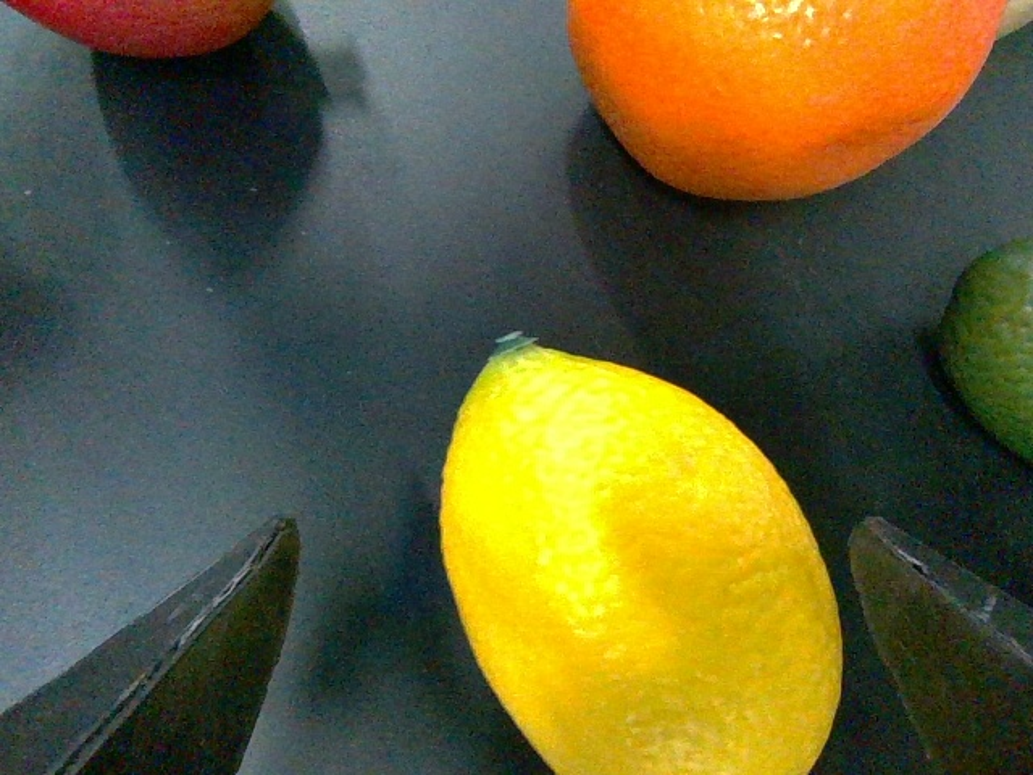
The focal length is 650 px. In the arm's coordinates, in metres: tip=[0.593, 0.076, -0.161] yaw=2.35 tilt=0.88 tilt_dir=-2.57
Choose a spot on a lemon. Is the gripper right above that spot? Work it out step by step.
Lemon: at (636, 565)
Where the gripper would land: (567, 539)
Error right in the picture ≈ 0.005 m
Error up in the picture ≈ -0.005 m
Picture right, in the arm's axes = (cos(yaw), sin(yaw)) = (cos(2.35), sin(2.35)) = (-0.703, 0.711)
Picture up, in the arm's axes = (-sin(yaw), cos(yaw)) = (-0.711, -0.703)
Move = error right × picture right + error up × picture up = 0.005 × (-0.703, 0.711) + (-0.005) × (-0.711, -0.703) = (0.000, 0.007) m
Goal = tip + move = (0.593, 0.076) + (0.000, 0.007) = (0.593, 0.083) m
Distance to move = √(0.000² + 0.007²) = 0.007 m
Lined up (within 0.02 m)? 0.007 < 0.02, so yes
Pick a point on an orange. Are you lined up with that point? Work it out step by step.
Orange: at (775, 81)
Where the gripper would land: (567, 539)
Error right in the picture ≈ 0.037 m
Error up in the picture ≈ 0.084 m
Picture right, in the arm's axes = (cos(yaw), sin(yaw)) = (cos(2.35), sin(2.35)) = (-0.703, 0.711)
Picture up, in the arm's axes = (-sin(yaw), cos(yaw)) = (-0.711, -0.703)
Move = error right × picture right + error up × picture up = 0.037 × (-0.703, 0.711) + 0.084 × (-0.711, -0.703) = (-0.086, -0.033) m
Goal = tip + move = (0.593, 0.076) + (-0.086, -0.033) = (0.507, 0.043) m
Distance to move = √((-0.086)² + (-0.033)²) = 0.092 m
Lined up (within 0.02 m)? 0.092 ≥ 0.02, so no
